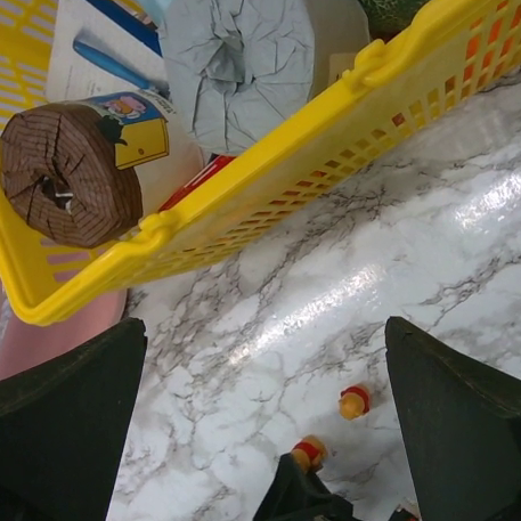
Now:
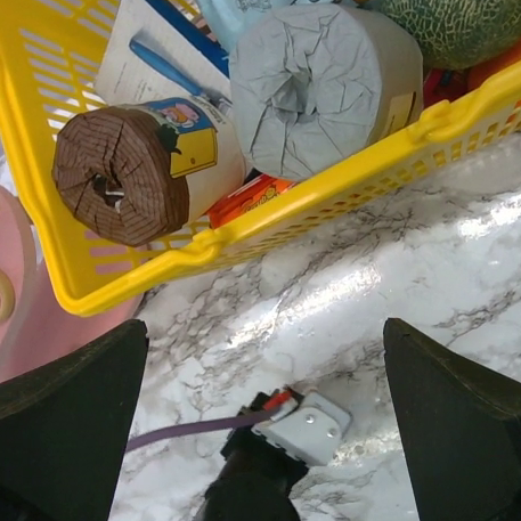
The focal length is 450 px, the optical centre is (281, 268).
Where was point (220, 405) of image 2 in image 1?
[212, 412]
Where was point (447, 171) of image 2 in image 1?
[415, 142]
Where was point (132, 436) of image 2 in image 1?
[127, 456]
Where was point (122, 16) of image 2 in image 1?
[62, 17]
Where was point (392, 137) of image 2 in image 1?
[330, 89]
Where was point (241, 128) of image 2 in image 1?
[179, 106]
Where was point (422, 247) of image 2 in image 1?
[399, 224]
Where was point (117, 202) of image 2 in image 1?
[68, 203]
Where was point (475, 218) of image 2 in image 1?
[450, 186]
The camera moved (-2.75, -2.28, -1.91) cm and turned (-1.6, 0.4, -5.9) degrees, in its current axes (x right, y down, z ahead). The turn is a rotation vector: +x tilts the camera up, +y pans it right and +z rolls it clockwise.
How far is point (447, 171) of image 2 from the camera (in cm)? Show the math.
Match in image 1: (415, 142)
Lens distortion: small
Without the rotation = (415, 142) rotated by (1.6, -0.4, 5.9) degrees = (426, 143)
Shift in y = 143 − 171 = -28 px
Pixels from centre = 143 − 268 = -125 px
Depth = (focal length × move down − pixels from centre × move ahead) / shift = (450 × (-2.28) − (-125) × (-1.91)) / (-28) = (-1026 − 238.75) / (-28) = -1264.75 / (-28) = 45.2 cm
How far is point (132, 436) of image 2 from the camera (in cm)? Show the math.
Match in image 1: (127, 456)
Lens distortion: small
Without the rotation = (127, 456) rotated by (1.6, -0.4, 5.9) degrees = (107, 425)
Shift in x = 107 − 132 = -25 px
Pixels from centre = 107 − 281 = -174 px
Depth = (focal length × move right − pixels from centre × move ahead) / shift = (450 × (-2.75) − (-174) × (-1.91)) / (-25) = (-1237.5 − 332.34) / (-25) = -1569.84 / (-25) = 62.8 cm
